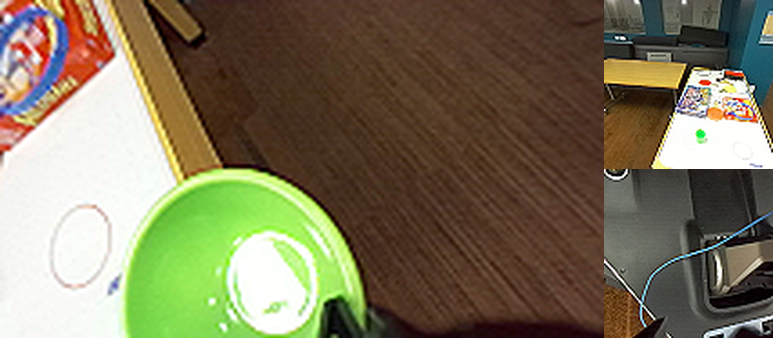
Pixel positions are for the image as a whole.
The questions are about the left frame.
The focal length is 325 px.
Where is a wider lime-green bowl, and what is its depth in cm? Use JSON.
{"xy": [217, 260], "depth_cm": 20.7}
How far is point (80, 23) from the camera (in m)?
0.531
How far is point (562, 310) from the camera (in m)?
0.875
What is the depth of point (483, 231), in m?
0.974
